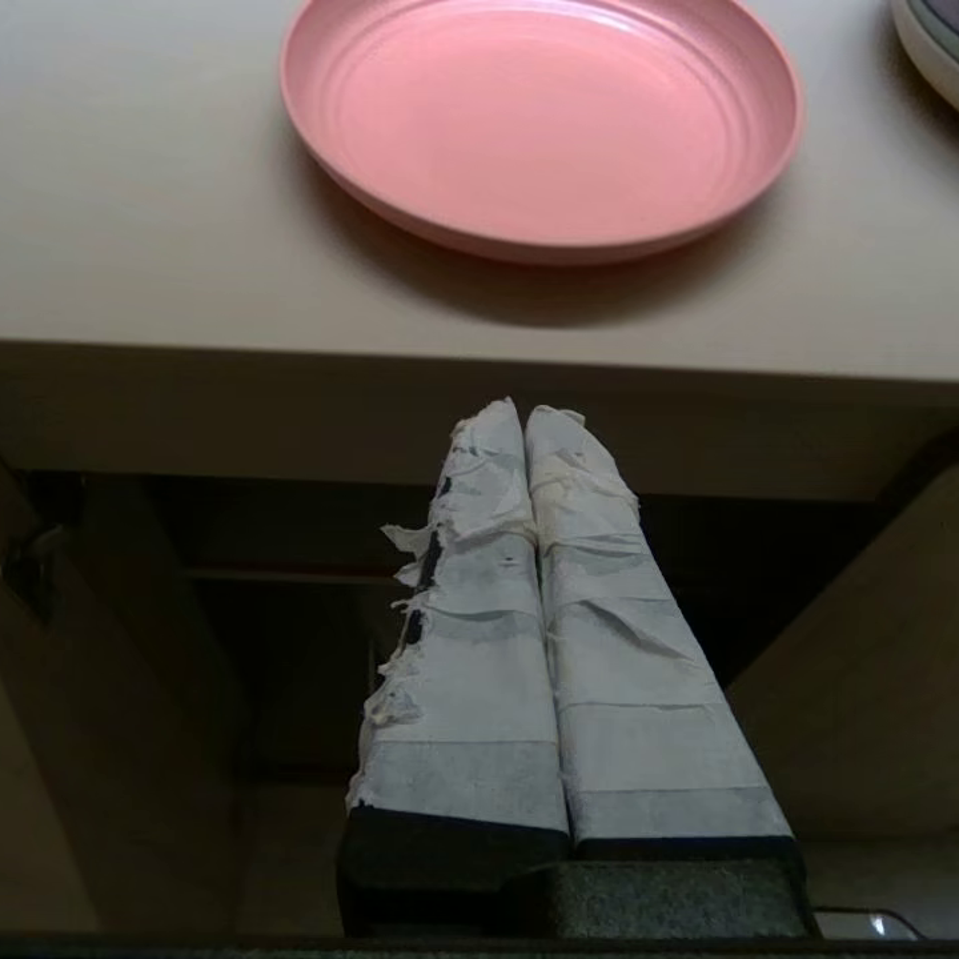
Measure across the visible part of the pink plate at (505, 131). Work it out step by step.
Real size ≈ 18.1 cm
Opposite edges: (299, 131), (801, 131)
Size in the image = 801 - 299 = 502 px
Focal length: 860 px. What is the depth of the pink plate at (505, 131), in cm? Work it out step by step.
Depth = focal length · real size / size in the image = 860 · 18.1 / 502 = 31.0 cm
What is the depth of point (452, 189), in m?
0.31
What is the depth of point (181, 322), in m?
0.28
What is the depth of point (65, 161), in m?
0.31
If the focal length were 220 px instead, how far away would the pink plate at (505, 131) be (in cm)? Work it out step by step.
Depth = focal length · real size / size in the image = 220 · 18.1 / 502 = 7.9 cm
